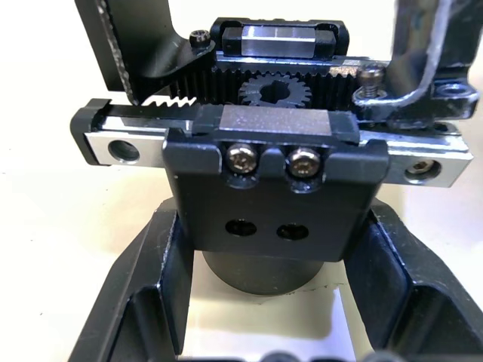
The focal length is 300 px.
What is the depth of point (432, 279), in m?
0.057
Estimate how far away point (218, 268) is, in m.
0.089
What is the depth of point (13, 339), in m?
0.086
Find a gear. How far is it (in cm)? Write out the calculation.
Position in the image: (279, 90)
Endpoints: (239, 90), (310, 90)
Size in pixels = 310 − 239 = 71 px
Actual size ≈ 1.7 cm
Depth = focal length × actual size ÷ size in pixels = 300 × 1.7 ÷ 71 = 7.2 cm
